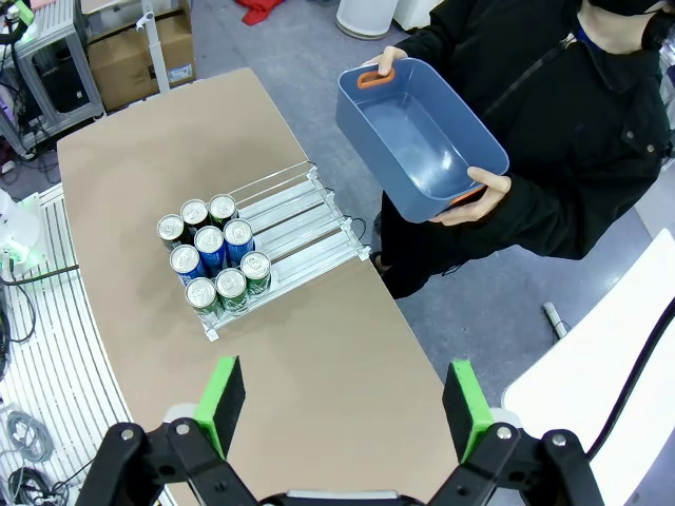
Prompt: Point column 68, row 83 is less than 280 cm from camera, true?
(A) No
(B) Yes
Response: (B) Yes

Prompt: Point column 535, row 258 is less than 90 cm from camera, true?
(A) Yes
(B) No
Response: (B) No

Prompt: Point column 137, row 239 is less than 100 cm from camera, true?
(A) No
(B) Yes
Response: (B) Yes

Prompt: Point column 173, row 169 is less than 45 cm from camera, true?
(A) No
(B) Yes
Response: (A) No

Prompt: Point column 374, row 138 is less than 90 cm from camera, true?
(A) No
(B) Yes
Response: (B) Yes

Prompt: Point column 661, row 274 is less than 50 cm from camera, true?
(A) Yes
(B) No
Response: (B) No

